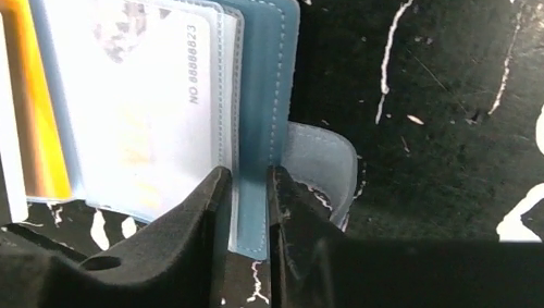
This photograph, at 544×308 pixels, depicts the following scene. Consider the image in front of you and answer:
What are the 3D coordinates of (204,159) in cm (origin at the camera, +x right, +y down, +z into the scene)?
(-2.2, 0.2, 15.3)

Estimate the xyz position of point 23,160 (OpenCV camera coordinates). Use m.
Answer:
(-0.086, 0.002, 0.163)

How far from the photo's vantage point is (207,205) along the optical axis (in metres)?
0.110

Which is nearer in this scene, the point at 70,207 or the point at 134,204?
the point at 134,204

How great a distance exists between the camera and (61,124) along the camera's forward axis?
0.162 m

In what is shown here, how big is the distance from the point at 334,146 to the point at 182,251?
0.232ft

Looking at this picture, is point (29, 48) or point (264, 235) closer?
point (29, 48)

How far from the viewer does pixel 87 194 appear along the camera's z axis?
0.182m

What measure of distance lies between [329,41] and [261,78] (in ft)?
0.070

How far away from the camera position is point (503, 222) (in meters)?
0.140

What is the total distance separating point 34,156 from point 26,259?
0.474 feet

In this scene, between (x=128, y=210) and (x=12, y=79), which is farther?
(x=128, y=210)

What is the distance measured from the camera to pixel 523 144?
0.405 feet

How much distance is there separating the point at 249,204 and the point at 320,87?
0.162 feet

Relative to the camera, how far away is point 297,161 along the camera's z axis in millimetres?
145

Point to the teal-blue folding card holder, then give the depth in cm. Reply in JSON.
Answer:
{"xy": [274, 73], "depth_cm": 13.0}

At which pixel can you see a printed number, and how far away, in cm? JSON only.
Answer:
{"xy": [193, 64], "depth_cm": 13.4}

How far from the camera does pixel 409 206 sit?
0.148 m

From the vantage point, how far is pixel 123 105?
150mm

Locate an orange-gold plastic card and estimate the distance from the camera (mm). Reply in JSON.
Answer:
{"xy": [42, 118], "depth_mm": 158}
